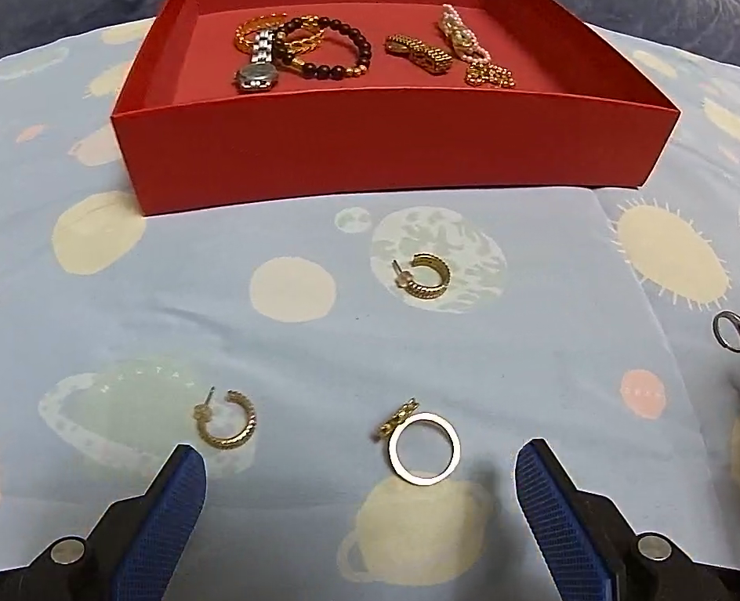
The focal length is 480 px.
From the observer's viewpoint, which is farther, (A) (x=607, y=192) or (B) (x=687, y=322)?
(A) (x=607, y=192)

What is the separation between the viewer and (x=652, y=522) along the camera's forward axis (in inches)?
4.81

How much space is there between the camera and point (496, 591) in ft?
0.361

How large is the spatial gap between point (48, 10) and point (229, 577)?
2.878 ft

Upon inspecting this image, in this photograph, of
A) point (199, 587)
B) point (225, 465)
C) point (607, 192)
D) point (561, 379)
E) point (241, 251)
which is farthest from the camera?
point (607, 192)

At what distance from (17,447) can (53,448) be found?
15 mm

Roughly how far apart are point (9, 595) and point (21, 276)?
0.472 feet

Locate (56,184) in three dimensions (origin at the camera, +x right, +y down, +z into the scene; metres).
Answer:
(-0.149, -0.057, 0.193)

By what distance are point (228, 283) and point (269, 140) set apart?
53 mm

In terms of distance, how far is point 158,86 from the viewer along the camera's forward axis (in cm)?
20.6

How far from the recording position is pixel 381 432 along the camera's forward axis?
0.134 metres

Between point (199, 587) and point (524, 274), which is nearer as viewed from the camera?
point (199, 587)

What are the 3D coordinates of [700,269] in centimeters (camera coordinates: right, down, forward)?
(15.6, -1.6, 19.1)

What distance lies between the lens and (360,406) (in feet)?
0.464

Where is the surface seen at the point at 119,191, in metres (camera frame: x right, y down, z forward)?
(-0.110, -0.049, 0.191)

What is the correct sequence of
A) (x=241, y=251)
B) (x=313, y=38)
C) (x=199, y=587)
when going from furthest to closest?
(x=313, y=38) → (x=241, y=251) → (x=199, y=587)

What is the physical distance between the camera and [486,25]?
12.96 inches

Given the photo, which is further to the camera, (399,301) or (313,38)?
(313,38)

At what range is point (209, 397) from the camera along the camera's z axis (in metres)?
0.139

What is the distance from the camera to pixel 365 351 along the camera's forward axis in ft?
0.502

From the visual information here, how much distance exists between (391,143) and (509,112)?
0.157 feet

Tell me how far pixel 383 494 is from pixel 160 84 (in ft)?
0.684

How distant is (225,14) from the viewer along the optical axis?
0.315 metres
